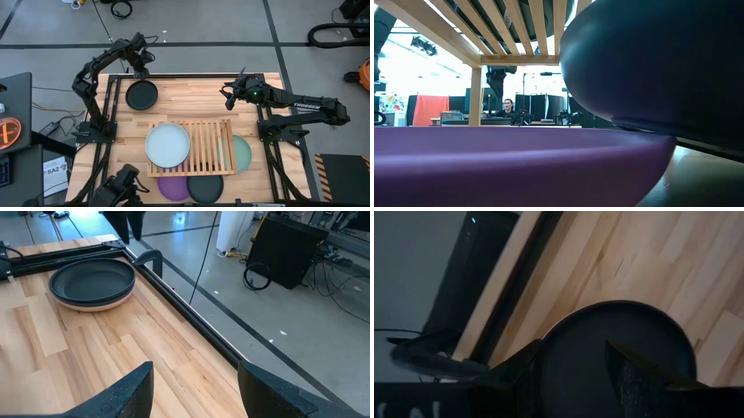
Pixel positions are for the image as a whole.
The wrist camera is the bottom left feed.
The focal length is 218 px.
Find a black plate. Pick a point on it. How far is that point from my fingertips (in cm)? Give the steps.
Where the fingertips would meet: pixel (199, 368), depth ~ 10.9 cm
Black plate: pixel (92, 279), depth ~ 56.2 cm
Ahead = object depth - fingertip depth = 56.2 - 10.9 = 45.3 cm
Right of the fingertips ~ -23.2 cm
Down from the fingertips ~ -15.5 cm
Total distance = sqrt(ahead**2 + right**2 + down**2) = sqrt(45.3**2 + (-23.2)**2 + (-15.5)**2) = 53.2 cm
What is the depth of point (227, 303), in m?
2.072
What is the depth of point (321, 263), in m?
2.521
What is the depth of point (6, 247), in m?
0.602
